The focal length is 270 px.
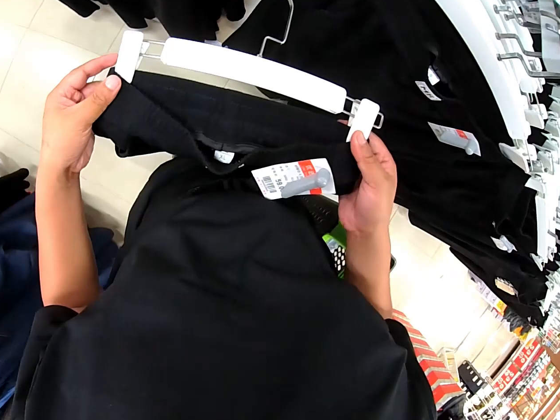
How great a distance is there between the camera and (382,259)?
0.332 metres

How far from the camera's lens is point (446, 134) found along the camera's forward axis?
0.331 meters

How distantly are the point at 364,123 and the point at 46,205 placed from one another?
364 millimetres

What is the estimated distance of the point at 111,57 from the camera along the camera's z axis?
21.4cm

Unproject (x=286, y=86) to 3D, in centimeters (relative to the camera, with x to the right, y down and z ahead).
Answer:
(1.1, -12.7, 26.3)

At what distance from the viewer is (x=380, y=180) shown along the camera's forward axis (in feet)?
0.908

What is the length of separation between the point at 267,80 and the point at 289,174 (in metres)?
0.105

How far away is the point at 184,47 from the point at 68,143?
0.155 meters

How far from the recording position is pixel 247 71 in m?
0.254

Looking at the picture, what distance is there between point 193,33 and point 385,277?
837 millimetres

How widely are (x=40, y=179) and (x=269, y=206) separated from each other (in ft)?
0.867

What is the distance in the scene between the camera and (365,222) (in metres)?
0.304

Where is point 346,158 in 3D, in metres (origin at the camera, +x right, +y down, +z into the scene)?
(0.075, -0.055, 0.293)

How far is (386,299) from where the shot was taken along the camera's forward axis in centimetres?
36.7

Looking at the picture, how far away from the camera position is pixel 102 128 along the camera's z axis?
0.236 metres

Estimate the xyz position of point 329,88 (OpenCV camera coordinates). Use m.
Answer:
(0.058, -0.128, 0.271)

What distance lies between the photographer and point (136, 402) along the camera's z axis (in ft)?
0.391
